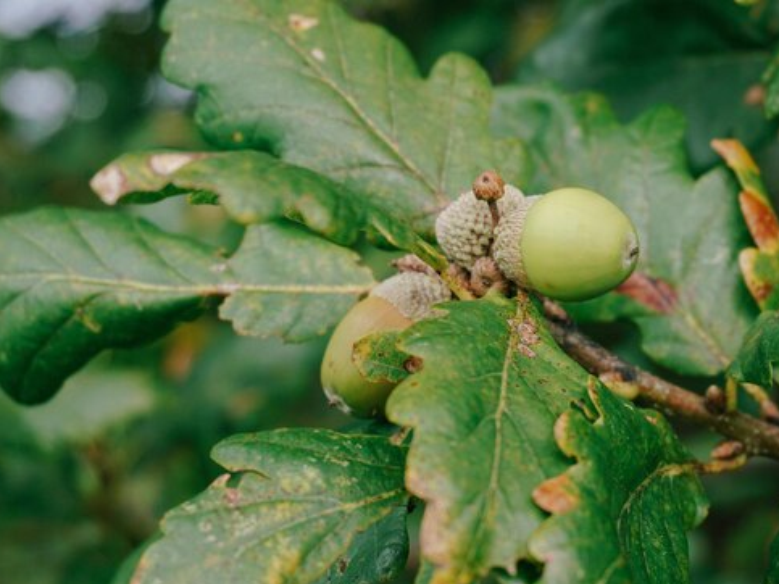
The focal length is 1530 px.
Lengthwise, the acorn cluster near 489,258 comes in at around 5.6cm.
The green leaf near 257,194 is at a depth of 25.5cm.
